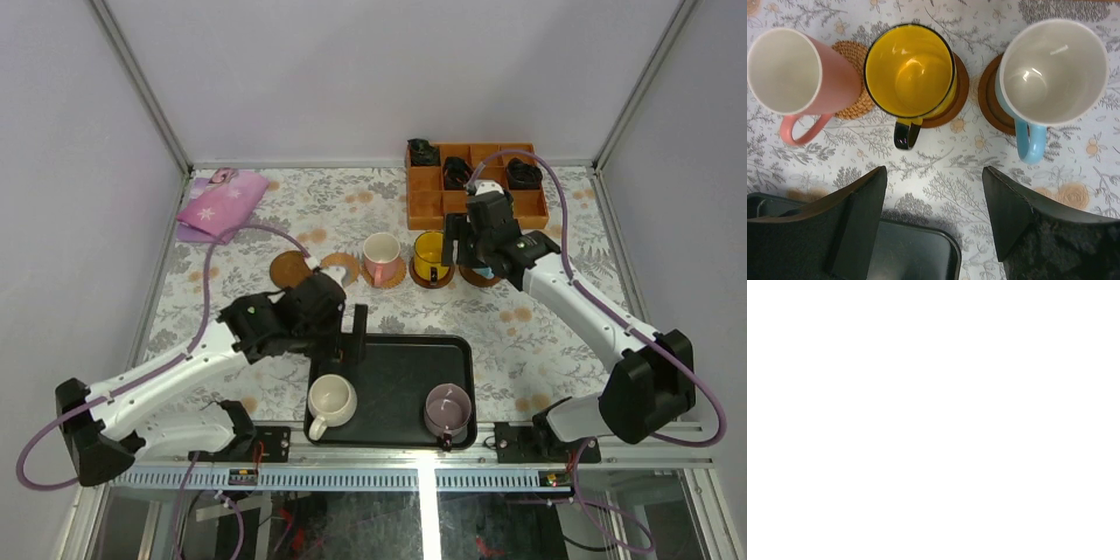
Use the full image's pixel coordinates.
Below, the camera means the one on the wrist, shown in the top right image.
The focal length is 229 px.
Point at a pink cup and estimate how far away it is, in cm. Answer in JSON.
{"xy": [794, 72], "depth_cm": 25.5}
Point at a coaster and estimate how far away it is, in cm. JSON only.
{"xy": [864, 104], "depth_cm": 31.9}
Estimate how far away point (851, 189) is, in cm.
10.2
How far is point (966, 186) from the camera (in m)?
0.309
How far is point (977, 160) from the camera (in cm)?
30.4
